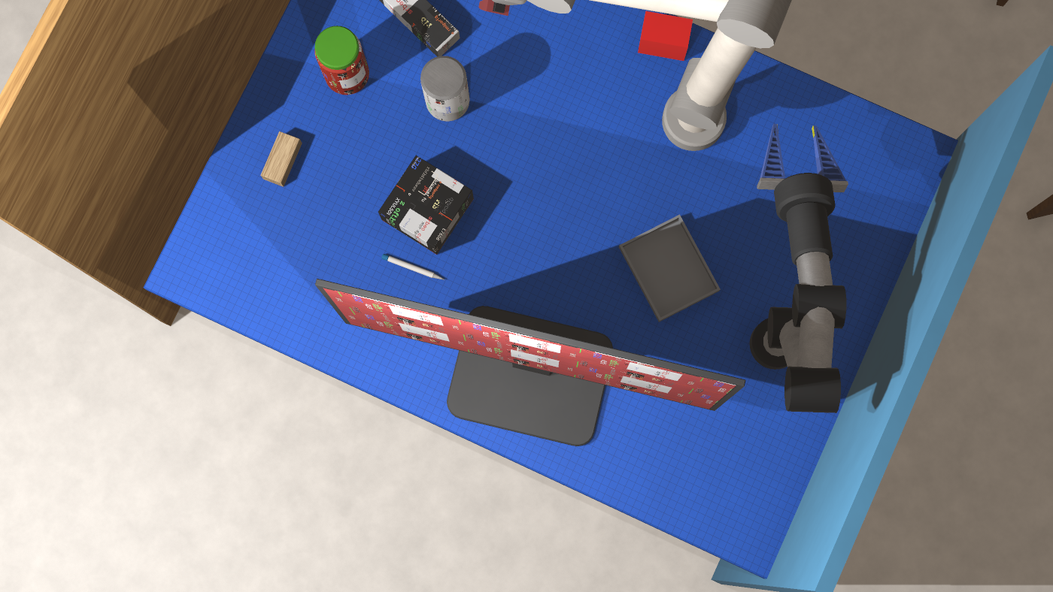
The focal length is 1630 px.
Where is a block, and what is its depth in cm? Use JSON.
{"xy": [665, 35], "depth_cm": 240.3}
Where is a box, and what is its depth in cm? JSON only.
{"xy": [426, 204], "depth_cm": 236.9}
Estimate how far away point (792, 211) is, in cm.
218.4
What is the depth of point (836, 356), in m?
2.391
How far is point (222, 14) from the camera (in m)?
2.608
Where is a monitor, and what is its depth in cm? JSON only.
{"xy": [532, 357], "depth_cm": 212.9}
